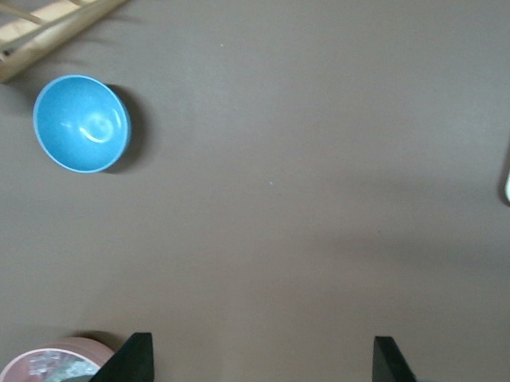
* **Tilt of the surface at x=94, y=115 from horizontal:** 10°
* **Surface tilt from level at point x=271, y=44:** 0°
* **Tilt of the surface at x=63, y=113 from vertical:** 49°
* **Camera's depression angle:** 80°
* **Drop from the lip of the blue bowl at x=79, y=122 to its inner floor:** 0.038 m
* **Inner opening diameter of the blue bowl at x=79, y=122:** 0.123 m
